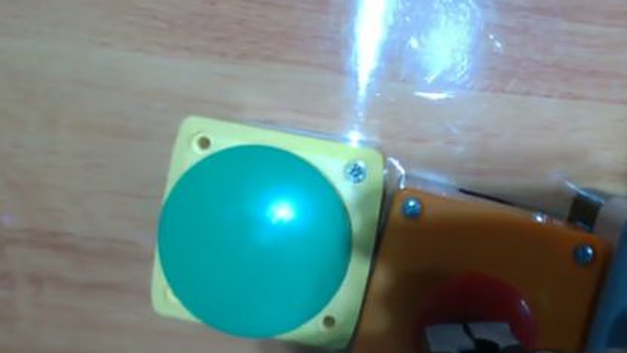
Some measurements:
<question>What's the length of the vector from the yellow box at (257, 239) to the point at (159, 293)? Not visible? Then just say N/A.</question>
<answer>Approximately 2.0 inches.</answer>
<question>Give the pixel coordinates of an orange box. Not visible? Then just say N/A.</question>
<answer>(482, 267)</answer>
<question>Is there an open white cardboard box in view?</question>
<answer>Nope.</answer>
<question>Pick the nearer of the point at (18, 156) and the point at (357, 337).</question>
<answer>The point at (357, 337).</answer>
